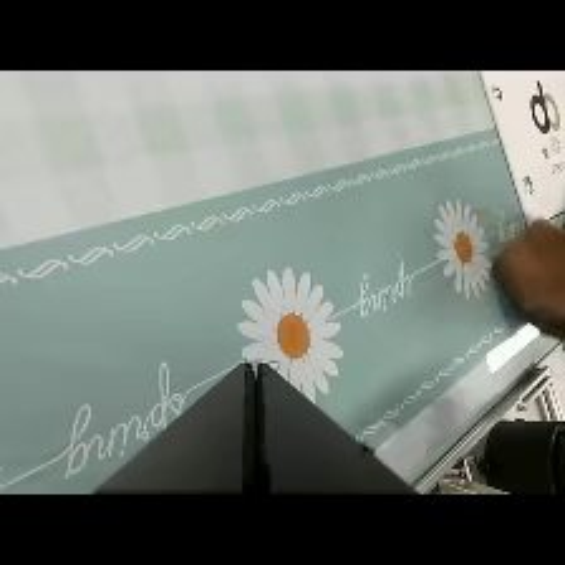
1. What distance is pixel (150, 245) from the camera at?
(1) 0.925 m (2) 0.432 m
(2)
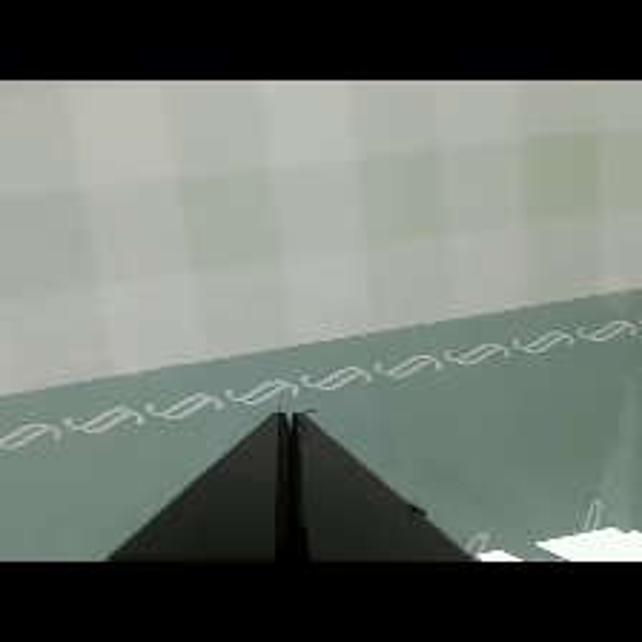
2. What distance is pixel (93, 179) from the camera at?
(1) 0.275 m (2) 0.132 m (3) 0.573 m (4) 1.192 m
(1)
